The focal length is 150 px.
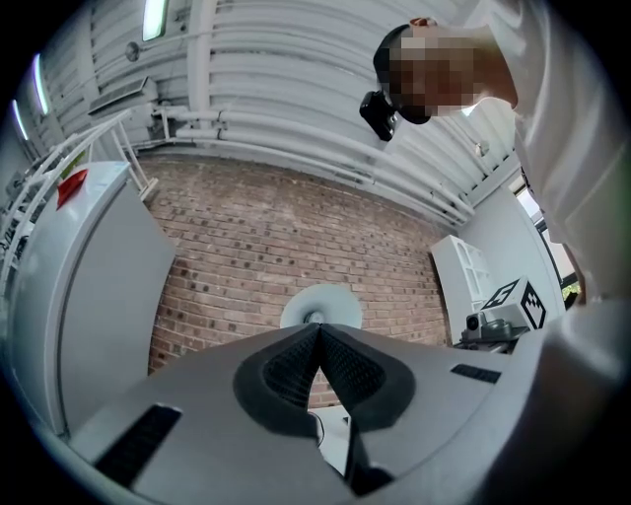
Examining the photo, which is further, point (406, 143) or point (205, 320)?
point (406, 143)

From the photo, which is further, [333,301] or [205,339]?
[205,339]

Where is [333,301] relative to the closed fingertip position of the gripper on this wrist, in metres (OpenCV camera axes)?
(0.022, 0.034, 0.141)

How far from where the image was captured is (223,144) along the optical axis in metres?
1.005

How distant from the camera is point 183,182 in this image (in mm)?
920

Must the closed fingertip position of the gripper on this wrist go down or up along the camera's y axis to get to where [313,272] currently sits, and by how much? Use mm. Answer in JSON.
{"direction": "down", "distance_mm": 80}

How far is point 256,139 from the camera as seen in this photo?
1023 millimetres

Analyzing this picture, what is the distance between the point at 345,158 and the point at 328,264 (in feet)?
3.223

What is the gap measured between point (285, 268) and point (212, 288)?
427 mm

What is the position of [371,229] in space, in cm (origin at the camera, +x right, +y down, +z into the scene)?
(49.1, -19.7, 127.6)

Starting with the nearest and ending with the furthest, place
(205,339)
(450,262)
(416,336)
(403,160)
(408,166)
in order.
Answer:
(205,339) → (416,336) → (450,262) → (408,166) → (403,160)

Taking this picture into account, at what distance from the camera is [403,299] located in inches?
40.49

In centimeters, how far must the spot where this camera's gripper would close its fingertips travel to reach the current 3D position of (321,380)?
80.1

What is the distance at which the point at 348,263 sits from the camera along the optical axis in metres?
1.028

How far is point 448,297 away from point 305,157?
1.818 meters

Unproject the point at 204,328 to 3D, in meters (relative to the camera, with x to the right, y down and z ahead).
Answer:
(-0.562, 0.392, 0.596)

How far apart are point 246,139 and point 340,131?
0.939 metres

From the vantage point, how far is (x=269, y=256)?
2.886 ft

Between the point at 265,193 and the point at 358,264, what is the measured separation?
90.1cm

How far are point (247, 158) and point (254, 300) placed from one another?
1316 millimetres

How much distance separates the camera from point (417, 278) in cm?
117.7

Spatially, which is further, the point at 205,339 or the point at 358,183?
the point at 358,183

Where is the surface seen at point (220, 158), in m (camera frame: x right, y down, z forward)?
(-0.934, -0.909, 1.164)

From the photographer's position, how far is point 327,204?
4.103 ft

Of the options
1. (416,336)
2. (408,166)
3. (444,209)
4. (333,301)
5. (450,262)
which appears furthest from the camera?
(444,209)

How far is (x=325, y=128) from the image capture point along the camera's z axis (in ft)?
4.197

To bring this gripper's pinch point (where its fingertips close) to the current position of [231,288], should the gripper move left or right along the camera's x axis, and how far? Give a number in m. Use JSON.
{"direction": "left", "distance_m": 0.468}
